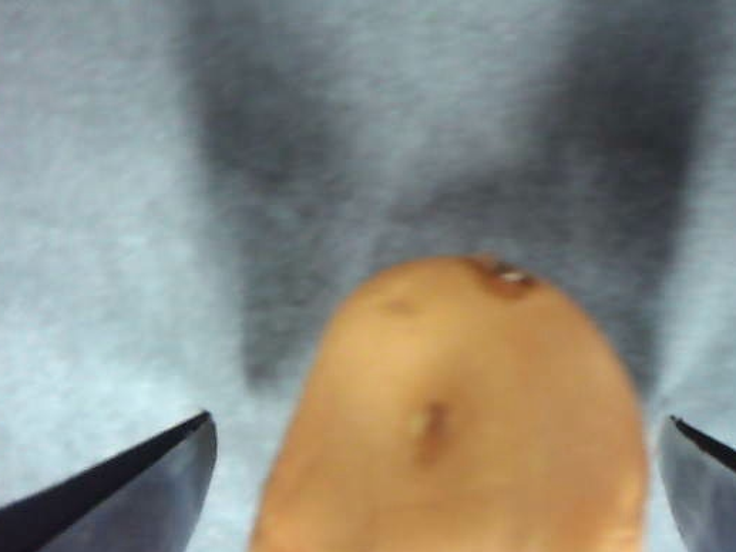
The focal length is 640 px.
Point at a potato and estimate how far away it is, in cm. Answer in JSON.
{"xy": [463, 453], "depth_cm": 9.8}
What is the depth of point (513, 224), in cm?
12.8
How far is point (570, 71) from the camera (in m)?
0.12
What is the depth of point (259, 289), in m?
0.14
